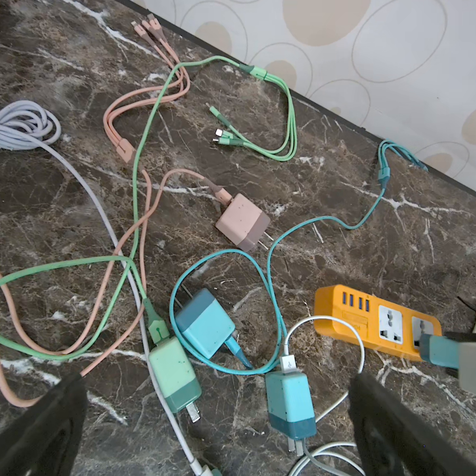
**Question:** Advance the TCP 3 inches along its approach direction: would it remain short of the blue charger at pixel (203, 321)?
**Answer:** Yes

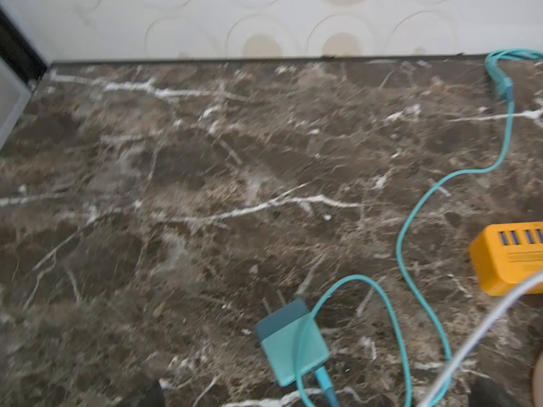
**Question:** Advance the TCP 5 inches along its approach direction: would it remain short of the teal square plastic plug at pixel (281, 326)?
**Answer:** No

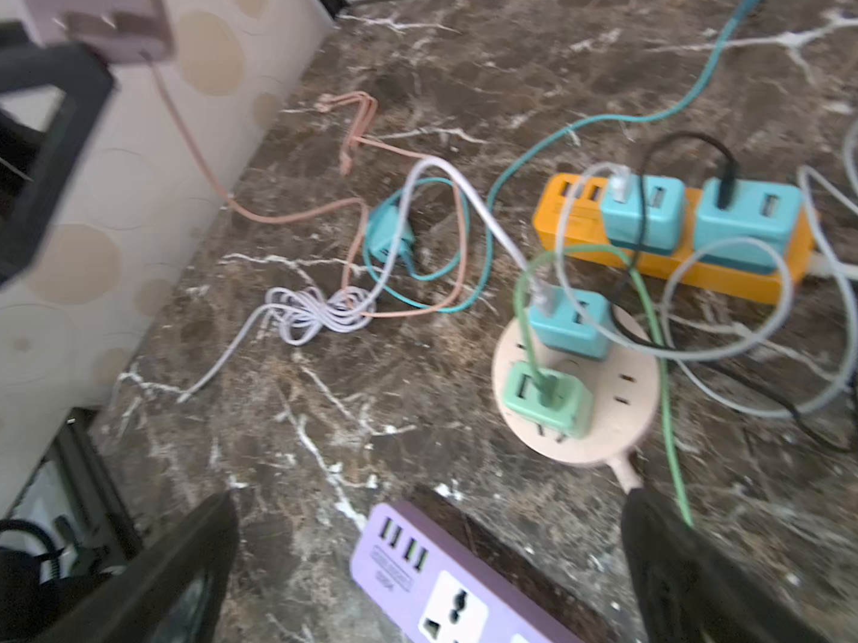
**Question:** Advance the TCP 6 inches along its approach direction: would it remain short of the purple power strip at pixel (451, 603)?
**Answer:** No

